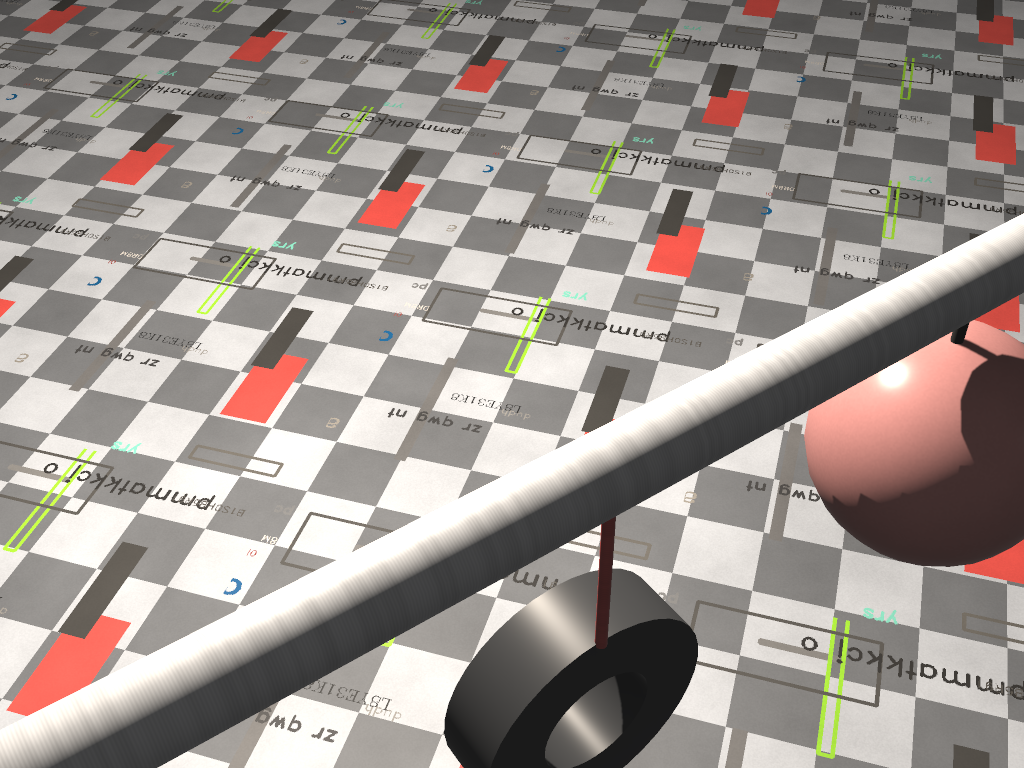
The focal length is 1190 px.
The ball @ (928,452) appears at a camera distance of 0.29 metres.
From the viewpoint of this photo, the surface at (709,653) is 0.48 metres away.
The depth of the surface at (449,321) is 0.64 metres.
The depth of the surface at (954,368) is 0.29 metres.
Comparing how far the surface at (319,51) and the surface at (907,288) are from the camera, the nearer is the surface at (907,288).
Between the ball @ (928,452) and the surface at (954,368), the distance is 0.02 metres.
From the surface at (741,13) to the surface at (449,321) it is 0.44 metres.
